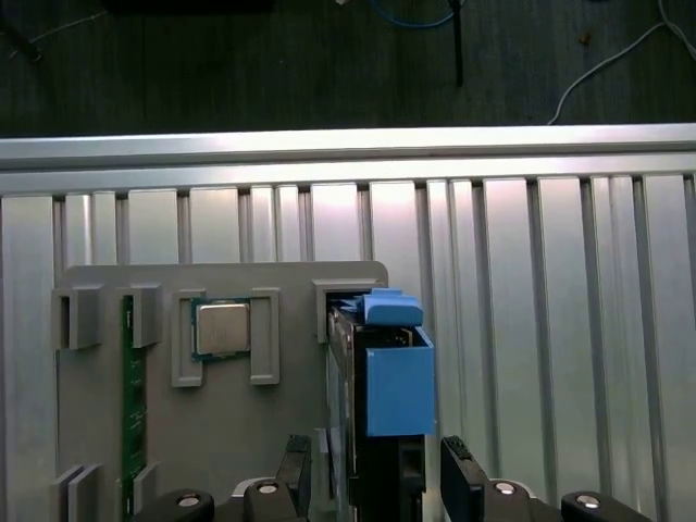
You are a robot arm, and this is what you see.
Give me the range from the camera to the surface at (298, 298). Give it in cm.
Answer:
27.5 centimetres
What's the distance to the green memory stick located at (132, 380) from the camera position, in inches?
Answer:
9.8 inches
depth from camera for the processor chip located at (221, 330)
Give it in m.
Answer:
0.262 metres
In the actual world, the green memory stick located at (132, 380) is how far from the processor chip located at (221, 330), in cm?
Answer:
5.7 centimetres
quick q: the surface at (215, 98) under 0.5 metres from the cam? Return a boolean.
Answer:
False
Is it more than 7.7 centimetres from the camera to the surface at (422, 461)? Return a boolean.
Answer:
True
